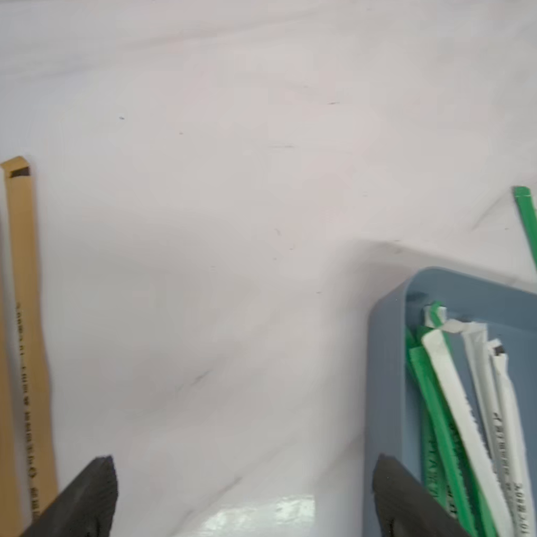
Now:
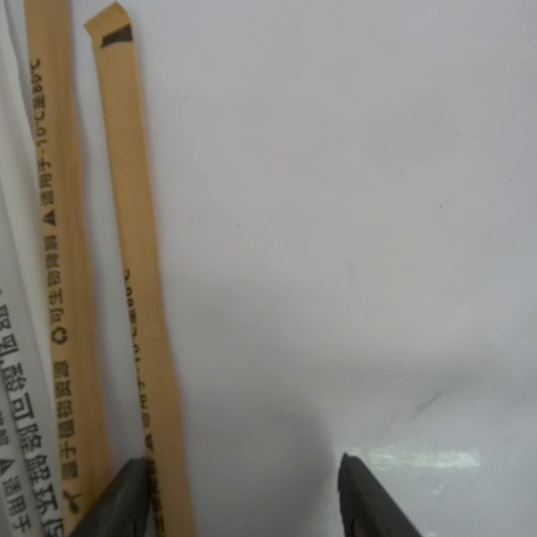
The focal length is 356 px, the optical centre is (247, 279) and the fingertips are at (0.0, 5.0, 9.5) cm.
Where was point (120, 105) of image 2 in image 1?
[21, 211]
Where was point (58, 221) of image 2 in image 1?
out of view
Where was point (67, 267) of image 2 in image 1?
out of view
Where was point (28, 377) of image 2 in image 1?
out of view
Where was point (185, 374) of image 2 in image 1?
[53, 361]
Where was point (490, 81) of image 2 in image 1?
[242, 198]
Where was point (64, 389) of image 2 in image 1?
out of view
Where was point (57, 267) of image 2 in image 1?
out of view
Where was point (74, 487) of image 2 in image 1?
out of view
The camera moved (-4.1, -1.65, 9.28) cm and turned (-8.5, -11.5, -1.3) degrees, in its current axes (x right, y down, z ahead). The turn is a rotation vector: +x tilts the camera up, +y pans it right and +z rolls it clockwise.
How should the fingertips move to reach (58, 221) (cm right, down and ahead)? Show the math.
In image 1: out of view, so can't triangulate
Depth ≈ 9.5 cm
Right of the camera = (x − centre x) × depth / focal length = (58 − 247) × 9.5 / 356 = -5.0 cm
Down from the camera = (y − centre y) × depth / focal length = (221 − 279) × 9.5 / 356 = -1.5 cm
Offset = (right, down, depth) − fingertips = (-5.0, -1.5, 9.5) − (0.0, 5.0, 9.5) = (-5.0, -6.5, 0.0) cm
Between the fingers? no
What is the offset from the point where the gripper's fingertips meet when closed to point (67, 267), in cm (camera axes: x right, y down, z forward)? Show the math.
In image 1: out of view, so can't triangulate
Depth ≈ 9.4 cm
Right of the camera = (x − centre x) × depth / focal length = (67 − 247) × 9.4 / 356 = -4.8 cm
Down from the camera = (y − centre y) × depth / focal length = (267 − 279) × 9.4 / 356 = -0.3 cm
Offset = (right, down, depth) − fingertips = (-4.8, -0.3, 9.4) − (0.0, 5.0, 9.5) = (-4.8, -5.3, -0.1) cm
Between the fingers? no
